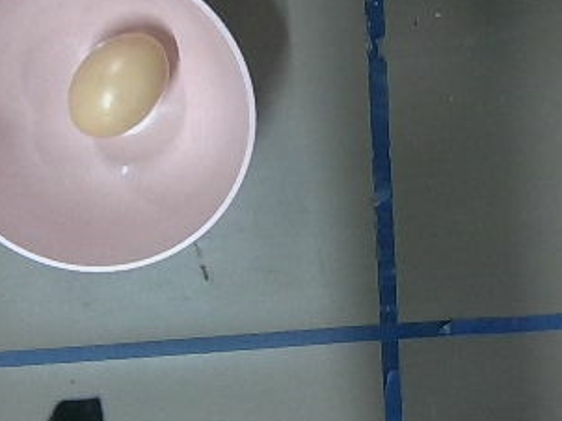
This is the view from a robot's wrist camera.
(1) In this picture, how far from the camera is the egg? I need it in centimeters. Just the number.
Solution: 42.9
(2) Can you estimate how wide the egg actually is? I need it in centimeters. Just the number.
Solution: 5.8
